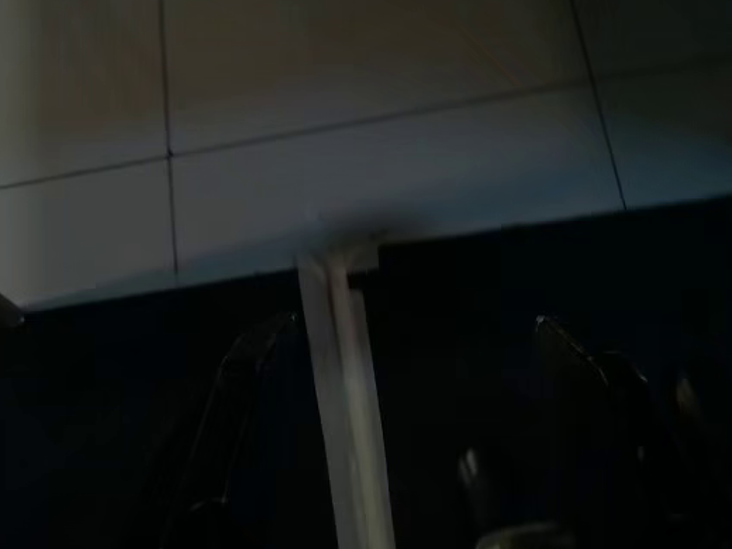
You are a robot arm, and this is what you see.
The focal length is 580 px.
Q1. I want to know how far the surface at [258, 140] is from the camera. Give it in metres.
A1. It's roughly 0.790 metres from the lens.

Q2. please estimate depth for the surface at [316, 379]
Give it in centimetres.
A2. 70.9 centimetres from the camera.

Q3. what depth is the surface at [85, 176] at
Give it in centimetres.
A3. Looks like 80.5 centimetres.

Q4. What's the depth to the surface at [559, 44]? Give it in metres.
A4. It's roughly 0.798 metres from the lens.

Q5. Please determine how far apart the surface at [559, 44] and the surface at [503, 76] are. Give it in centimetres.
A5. Around 9.4 centimetres, point to point.

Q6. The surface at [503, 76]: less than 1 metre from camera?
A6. Yes

